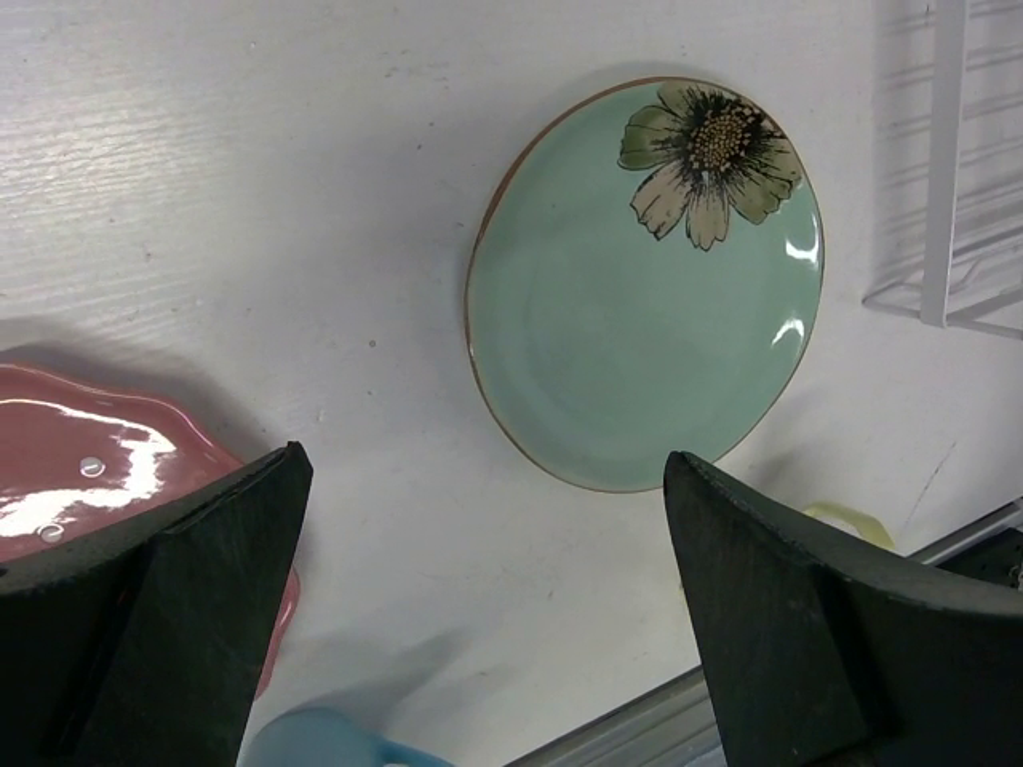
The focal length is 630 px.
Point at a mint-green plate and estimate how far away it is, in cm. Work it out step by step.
Location: (640, 304)
Opposite edges: (549, 473), (738, 95)
Apparent size = √((738 - 549)² + (473 - 95)²) = 423 px
True size ≈ 19.8 cm
Distance from the camera = focal length · true size / apparent size = 630 · 19.8 / 423 = 29.5 cm
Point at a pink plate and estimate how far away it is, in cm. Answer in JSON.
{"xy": [96, 472], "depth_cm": 24.1}
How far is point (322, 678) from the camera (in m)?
0.32
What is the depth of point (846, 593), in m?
0.07
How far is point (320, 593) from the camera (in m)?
0.30
